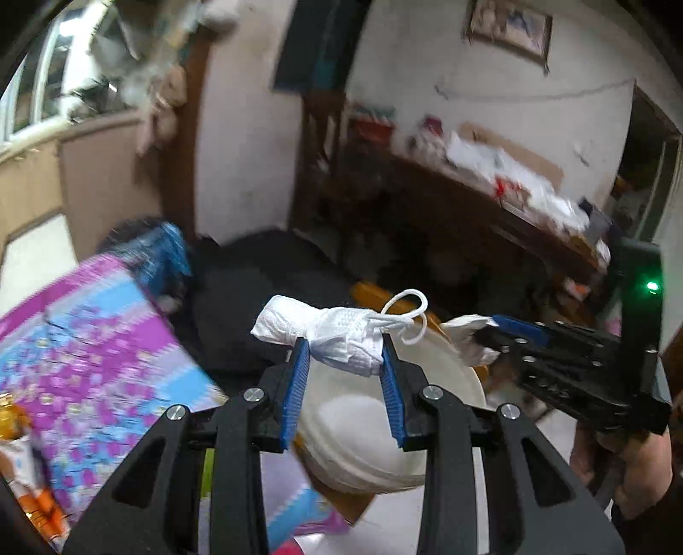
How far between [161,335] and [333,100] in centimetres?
151.5

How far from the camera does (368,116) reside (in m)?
1.422

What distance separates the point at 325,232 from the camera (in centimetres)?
177.1

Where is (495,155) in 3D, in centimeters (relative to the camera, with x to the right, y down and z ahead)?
(80.5, -67.0, 110.3)

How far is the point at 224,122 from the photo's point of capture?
2.746 feet

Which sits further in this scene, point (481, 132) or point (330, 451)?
point (481, 132)

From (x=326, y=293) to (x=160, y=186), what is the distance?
0.950m

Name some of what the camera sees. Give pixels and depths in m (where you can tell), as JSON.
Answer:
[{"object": "black bag", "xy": [256, 290], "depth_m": 0.881}, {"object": "paper towel", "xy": [463, 327]}, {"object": "cluttered dark shelf", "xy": [512, 192], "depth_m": 0.620}, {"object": "bin", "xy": [367, 436], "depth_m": 0.401}, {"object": "crumpled white face mask", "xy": [307, 322], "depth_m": 0.131}]

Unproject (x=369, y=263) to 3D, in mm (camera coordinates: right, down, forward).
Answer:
(155, -108, 1554)

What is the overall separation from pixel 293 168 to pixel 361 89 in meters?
0.823

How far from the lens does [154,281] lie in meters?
0.731

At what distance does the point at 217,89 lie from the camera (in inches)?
28.01

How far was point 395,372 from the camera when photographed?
9.3cm

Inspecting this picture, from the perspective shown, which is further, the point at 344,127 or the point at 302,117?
the point at 344,127

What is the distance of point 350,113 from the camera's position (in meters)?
1.464

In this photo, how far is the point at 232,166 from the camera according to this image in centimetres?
100.8

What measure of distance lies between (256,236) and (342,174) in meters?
0.728

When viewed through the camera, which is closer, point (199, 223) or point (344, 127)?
point (199, 223)
